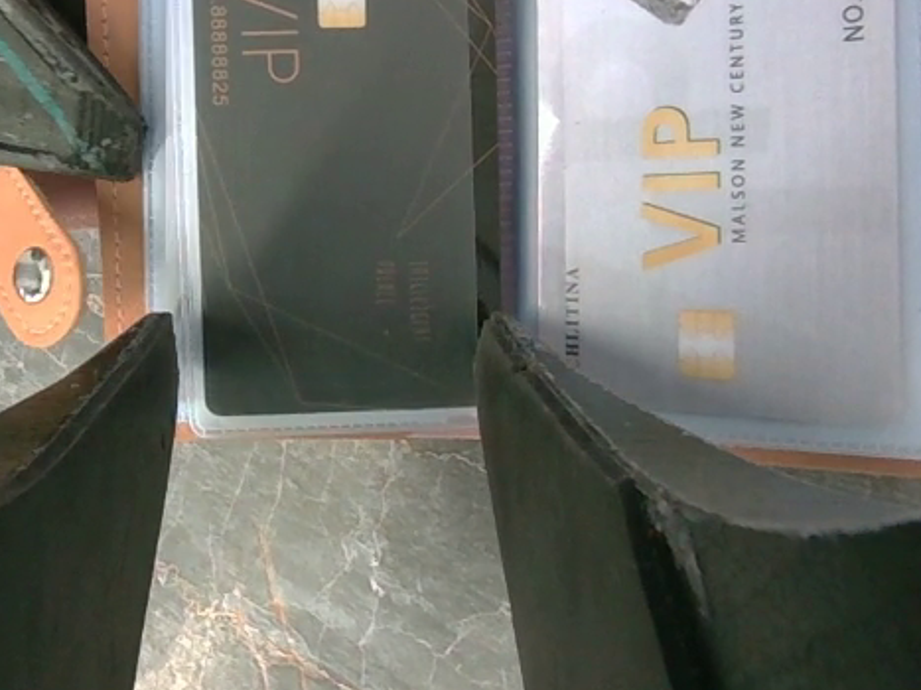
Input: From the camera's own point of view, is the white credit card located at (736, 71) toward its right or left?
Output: right
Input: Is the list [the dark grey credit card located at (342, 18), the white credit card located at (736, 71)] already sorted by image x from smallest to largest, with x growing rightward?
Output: yes
